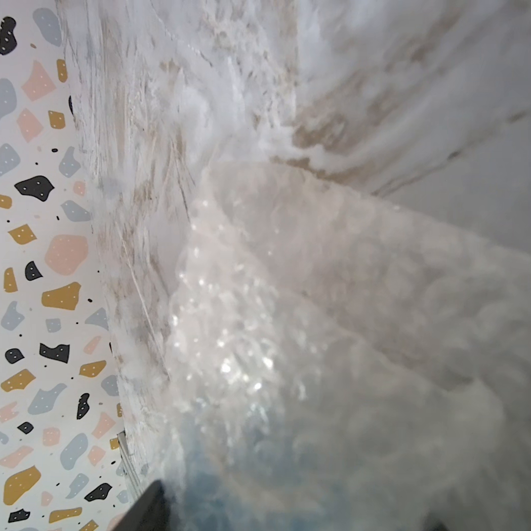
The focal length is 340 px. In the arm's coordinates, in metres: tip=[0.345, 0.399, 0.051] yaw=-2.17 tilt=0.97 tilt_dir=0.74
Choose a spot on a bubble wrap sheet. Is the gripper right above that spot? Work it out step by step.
Bubble wrap sheet: pixel (408, 374)
Where the gripper would land: (280, 496)
Offset right in the picture ≈ 0.015 m
Offset up in the picture ≈ 0.032 m
Picture right, in the arm's axes = (cos(yaw), sin(yaw)) = (cos(-2.17), sin(-2.17)) = (-0.564, -0.826)
Picture up, in the arm's axes = (-sin(yaw), cos(yaw)) = (0.826, -0.564)
Move = offset right × picture right + offset up × picture up = 0.015 × (-0.564, -0.826) + 0.032 × (0.826, -0.564) = (0.018, -0.030) m
Goal = tip + move = (0.345, 0.399) + (0.018, -0.030) = (0.363, 0.369) m
Distance to move = √(0.018² + (-0.030)²) = 0.035 m
Lined up (within 0.02 m)? 0.035 ≥ 0.02, so no
